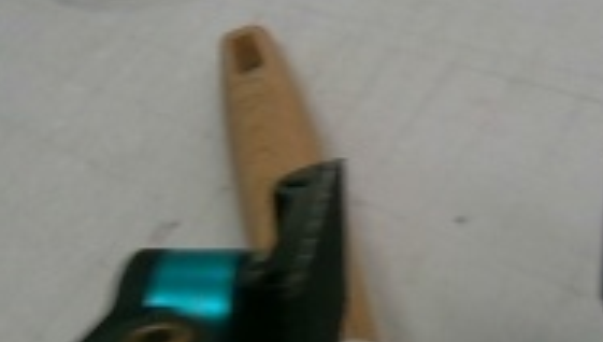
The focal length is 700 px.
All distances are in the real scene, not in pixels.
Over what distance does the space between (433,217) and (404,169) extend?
18mm

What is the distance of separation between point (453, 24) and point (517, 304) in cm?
9.1

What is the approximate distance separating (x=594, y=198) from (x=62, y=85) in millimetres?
190

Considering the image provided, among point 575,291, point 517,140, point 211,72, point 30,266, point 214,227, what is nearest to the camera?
point 575,291

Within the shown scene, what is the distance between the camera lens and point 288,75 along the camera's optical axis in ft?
0.670

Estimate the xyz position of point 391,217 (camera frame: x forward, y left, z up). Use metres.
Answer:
(0.168, -0.022, -0.011)

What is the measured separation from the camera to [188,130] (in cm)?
21.9

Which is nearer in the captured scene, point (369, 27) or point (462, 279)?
point (462, 279)

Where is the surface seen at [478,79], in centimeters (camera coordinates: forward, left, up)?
(18.2, -4.7, 2.4)

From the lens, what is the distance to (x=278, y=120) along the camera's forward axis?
0.184m

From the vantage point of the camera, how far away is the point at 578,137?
0.159 meters

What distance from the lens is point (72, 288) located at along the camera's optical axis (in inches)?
7.83

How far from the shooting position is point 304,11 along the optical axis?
0.760ft

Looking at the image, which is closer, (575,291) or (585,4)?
(575,291)

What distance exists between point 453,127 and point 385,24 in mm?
50

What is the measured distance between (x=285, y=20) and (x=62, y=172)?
3.33 inches

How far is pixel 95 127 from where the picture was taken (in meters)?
0.239

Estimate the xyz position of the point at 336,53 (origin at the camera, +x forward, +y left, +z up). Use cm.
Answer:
(21.2, -1.1, 3.5)

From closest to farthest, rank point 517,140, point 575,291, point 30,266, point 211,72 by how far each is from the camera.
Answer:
point 575,291, point 517,140, point 30,266, point 211,72

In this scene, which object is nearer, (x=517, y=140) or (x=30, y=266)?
(x=517, y=140)

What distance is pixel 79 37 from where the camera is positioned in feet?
0.914

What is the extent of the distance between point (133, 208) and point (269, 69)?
5.5 cm

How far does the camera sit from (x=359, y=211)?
17.3cm
